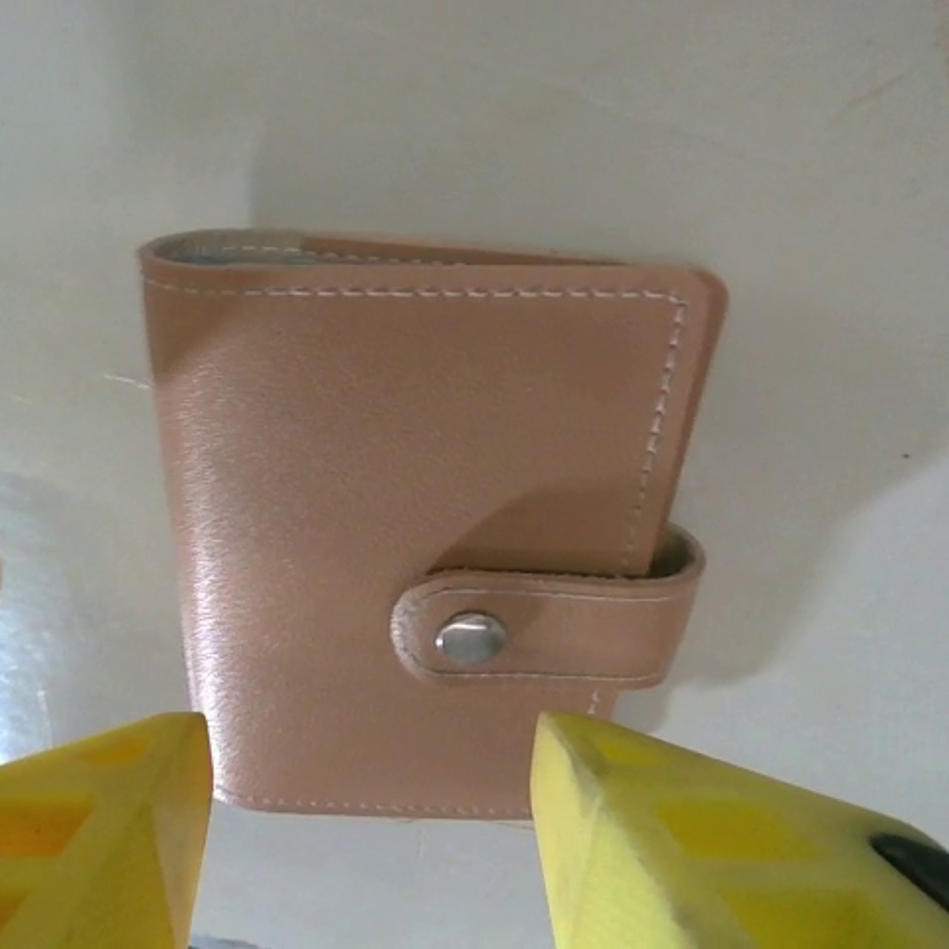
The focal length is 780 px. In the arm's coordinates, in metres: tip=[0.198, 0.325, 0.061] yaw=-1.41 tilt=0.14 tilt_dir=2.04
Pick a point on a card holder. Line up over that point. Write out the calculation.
Card holder: at (426, 443)
Where the gripper would land: (396, 615)
Offset right in the picture ≈ 0.003 m
Offset up in the picture ≈ 0.027 m
Picture right, in the arm's axes = (cos(yaw), sin(yaw)) = (cos(-1.41), sin(-1.41)) = (0.160, -0.987)
Picture up, in the arm's axes = (-sin(yaw), cos(yaw)) = (0.987, 0.160)
Move = offset right * picture right + offset up * picture up = 0.003 * (0.160, -0.987) + 0.027 * (0.987, 0.160) = (0.027, 0.001) m
Target = tip + move = (0.198, 0.325) + (0.027, 0.001) = (0.225, 0.326) m
Distance to move = sqrt(0.027^2 + 0.001^2) = 0.027 m
Lined up before moving (within 0.02 m)? 0.027 >= 0.02, so no
